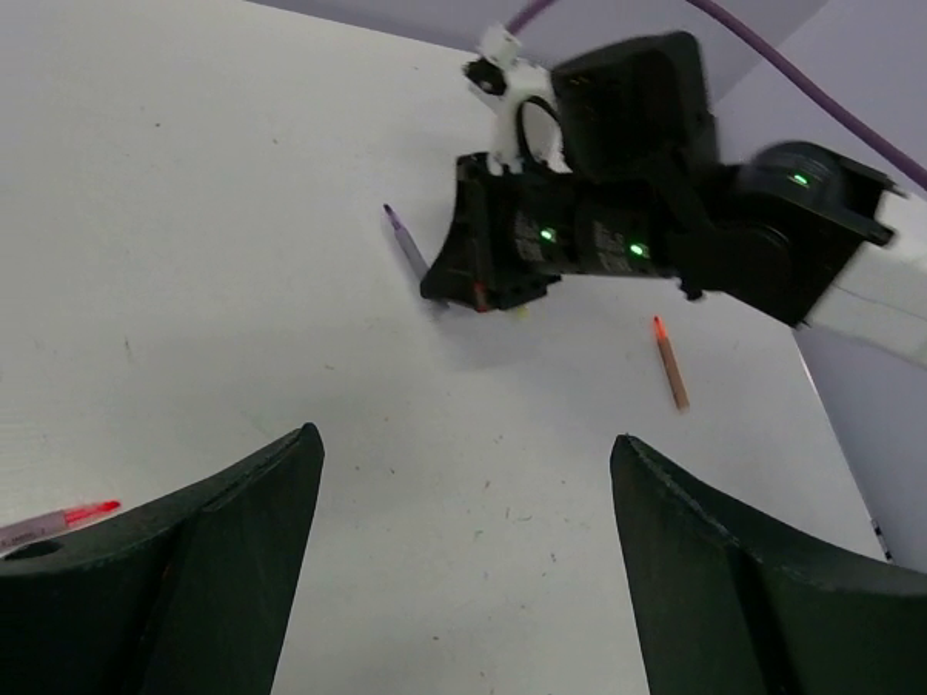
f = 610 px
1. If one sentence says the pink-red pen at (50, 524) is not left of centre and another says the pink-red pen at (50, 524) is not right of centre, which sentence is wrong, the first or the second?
The first.
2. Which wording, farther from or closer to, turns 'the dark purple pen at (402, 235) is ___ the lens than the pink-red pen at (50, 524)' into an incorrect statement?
Closer to.
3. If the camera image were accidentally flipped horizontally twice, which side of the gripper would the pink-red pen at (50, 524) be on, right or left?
Left.
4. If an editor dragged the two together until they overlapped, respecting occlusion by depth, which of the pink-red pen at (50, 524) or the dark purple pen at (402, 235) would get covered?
The dark purple pen.
